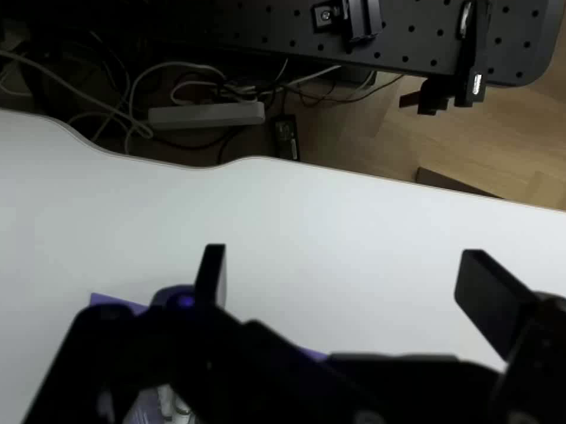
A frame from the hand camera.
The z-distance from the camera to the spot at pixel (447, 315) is 22.3 in.
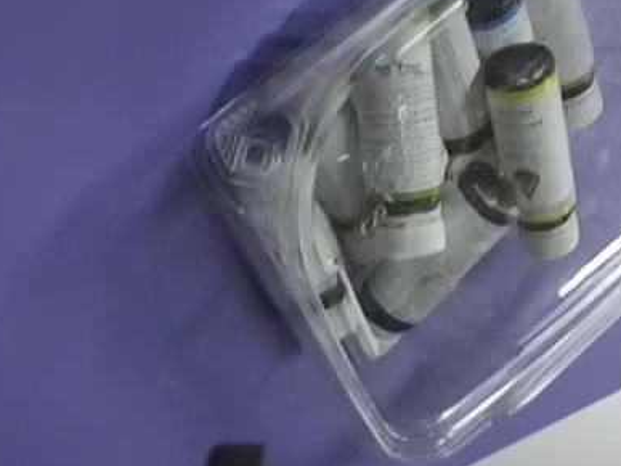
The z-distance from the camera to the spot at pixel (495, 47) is 15.4 in.
